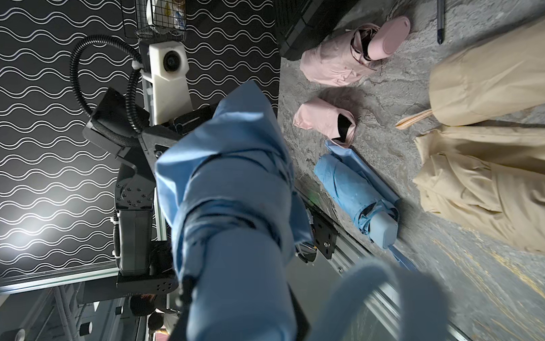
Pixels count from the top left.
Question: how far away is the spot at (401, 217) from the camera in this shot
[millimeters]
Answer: roughly 363 mm

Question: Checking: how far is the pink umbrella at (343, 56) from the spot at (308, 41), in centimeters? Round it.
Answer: roughly 15 cm

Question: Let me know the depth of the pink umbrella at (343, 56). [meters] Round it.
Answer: roughly 0.36 m

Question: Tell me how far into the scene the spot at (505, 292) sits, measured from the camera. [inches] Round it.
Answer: roughly 10 in

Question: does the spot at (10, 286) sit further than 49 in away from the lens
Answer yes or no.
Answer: no

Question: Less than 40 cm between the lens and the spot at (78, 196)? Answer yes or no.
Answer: no

